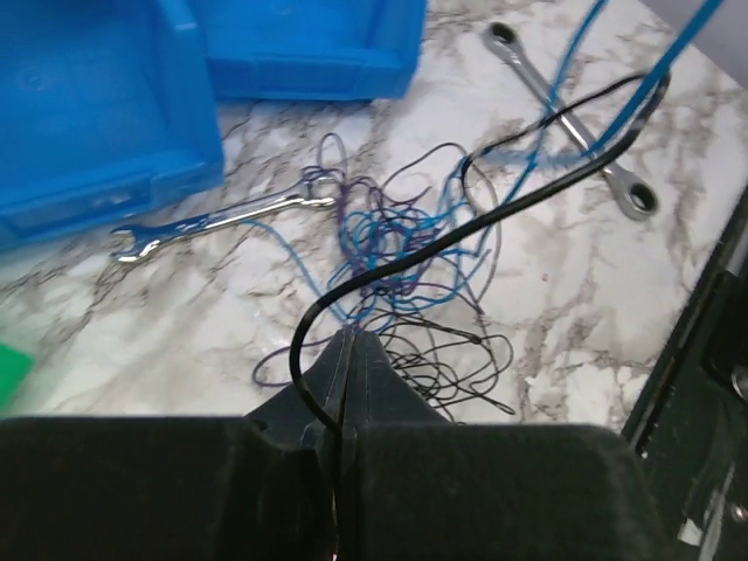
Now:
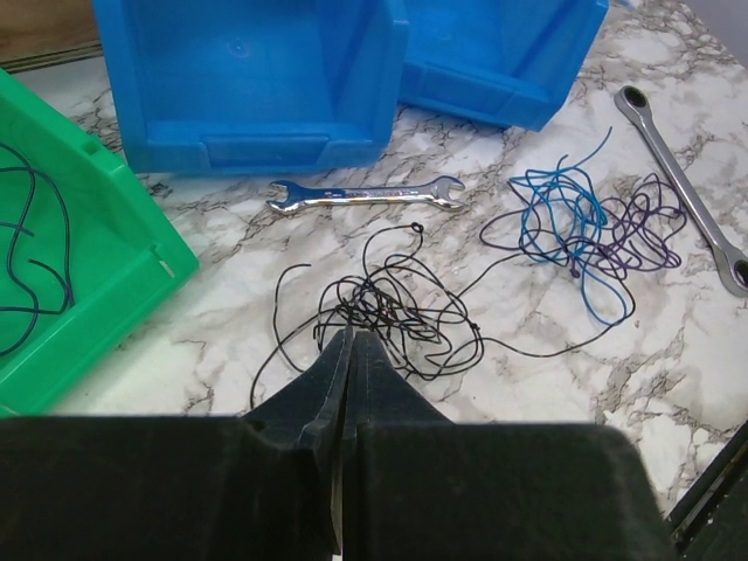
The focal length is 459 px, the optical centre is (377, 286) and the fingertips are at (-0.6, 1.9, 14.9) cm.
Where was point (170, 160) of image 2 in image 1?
out of view
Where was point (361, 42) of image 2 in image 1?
[161, 51]
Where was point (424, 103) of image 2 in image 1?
[270, 96]
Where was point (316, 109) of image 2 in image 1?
[142, 135]
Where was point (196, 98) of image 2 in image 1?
out of view
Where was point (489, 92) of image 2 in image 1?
[336, 70]
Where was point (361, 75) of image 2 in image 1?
[173, 89]
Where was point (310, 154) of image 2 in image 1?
[142, 193]
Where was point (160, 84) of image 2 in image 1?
out of view
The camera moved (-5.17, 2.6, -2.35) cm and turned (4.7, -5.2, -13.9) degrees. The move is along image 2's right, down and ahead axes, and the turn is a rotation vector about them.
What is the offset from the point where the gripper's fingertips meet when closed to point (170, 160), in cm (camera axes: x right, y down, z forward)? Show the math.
Match in image 1: out of view, so can't triangulate
Depth by eye ≈ 25.6 cm
Right of the camera ≈ -11.7 cm
Down from the camera ≈ -7.1 cm
Offset = (right, down, depth) - fingertips = (-11.7, -7.1, 25.6) - (-0.6, 1.9, 14.9) = (-11.1, -9.0, 10.7) cm
Between the fingers? no
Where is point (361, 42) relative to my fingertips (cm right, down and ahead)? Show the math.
Match in image 1: (161, 51)
Lens distortion: small
Corrected for the turn = (161, 51) rotated by (-4.7, 5.2, 13.9) degrees = (270, 66)
Parallax in x = 270 - 361 = -91 px
Pixels from centre = 270 - 377 = -107 px
Depth = (focal length × move right - pixels from centre × move ahead) / parallax = (459 × (-5.17) - (-107) × (-2.35)) / (-91) = (-2373.03 - 251.45) / (-91) = -2624.48 / (-91) = 28.8 cm
Right of the camera = (x - centre x) × depth / focal length = (361 - 377) × 28.8 / 459 = -1.0 cm
Down from the camera = (y - centre y) × depth / focal length = (42 - 286) × 28.8 / 459 = -15.3 cm
Offset = (right, down, depth) - fingertips = (-1.0, -15.3, 28.8) - (-0.6, 1.9, 14.9) = (-0.4, -17.2, 13.9) cm
Between the fingers? no
